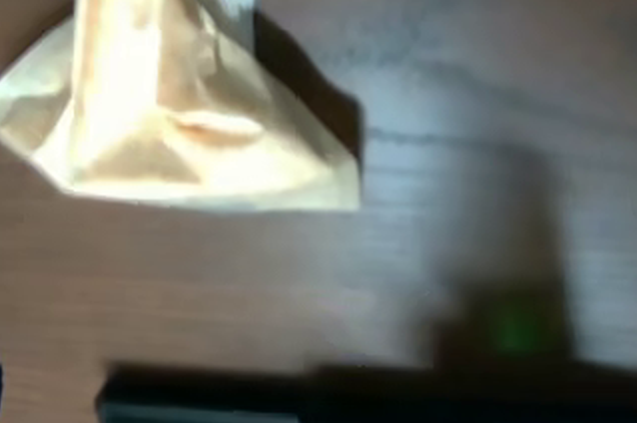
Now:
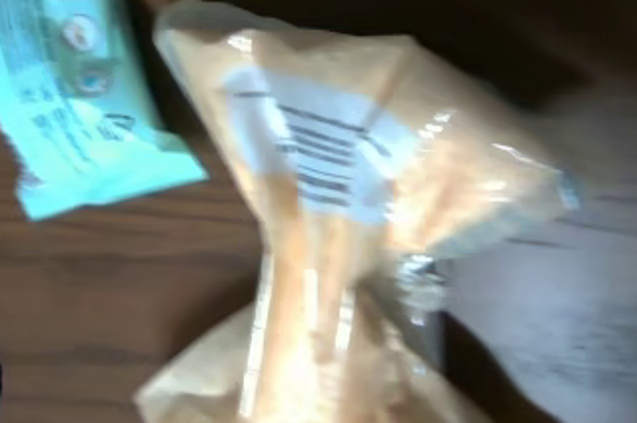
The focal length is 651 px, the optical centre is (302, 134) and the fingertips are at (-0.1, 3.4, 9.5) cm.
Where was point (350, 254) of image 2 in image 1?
out of view
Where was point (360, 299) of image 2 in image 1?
out of view
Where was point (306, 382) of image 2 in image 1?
[126, 47]
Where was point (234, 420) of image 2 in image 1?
[68, 105]
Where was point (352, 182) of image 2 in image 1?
out of view
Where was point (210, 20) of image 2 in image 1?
out of view
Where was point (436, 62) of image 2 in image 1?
out of view
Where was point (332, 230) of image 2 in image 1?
out of view
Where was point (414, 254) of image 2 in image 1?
out of view
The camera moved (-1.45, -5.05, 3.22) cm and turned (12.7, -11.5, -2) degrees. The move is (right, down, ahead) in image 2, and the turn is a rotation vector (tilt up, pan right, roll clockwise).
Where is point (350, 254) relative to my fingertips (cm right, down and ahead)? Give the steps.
In image 1: out of view, so can't triangulate
Depth ≈ 17.7 cm
Right of the camera = (x − centre x) × depth / focal length = (350 − 302) × 17.7 / 651 = 1.3 cm
Down from the camera = (y − centre y) × depth / focal length = (254 − 134) × 17.7 / 651 = 3.3 cm
Offset = (right, down, depth) − fingertips = (1.3, 3.3, 17.7) − (-0.1, 3.4, 9.5) = (1.4, -0.1, 8.2) cm
Would the fingertips close on that exact spot? no
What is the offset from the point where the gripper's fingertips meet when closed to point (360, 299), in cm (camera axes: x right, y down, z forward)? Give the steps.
In image 1: out of view, so can't triangulate
Depth ≈ 18.3 cm
Right of the camera = (x − centre x) × depth / focal length = (360 − 302) × 18.3 / 651 = 1.6 cm
Down from the camera = (y − centre y) × depth / focal length = (299 − 134) × 18.3 / 651 = 4.6 cm
Offset = (right, down, depth) − fingertips = (1.6, 4.6, 18.3) − (-0.1, 3.4, 9.5) = (1.7, 1.2, 8.8) cm
Would the fingertips close on that exact spot? no
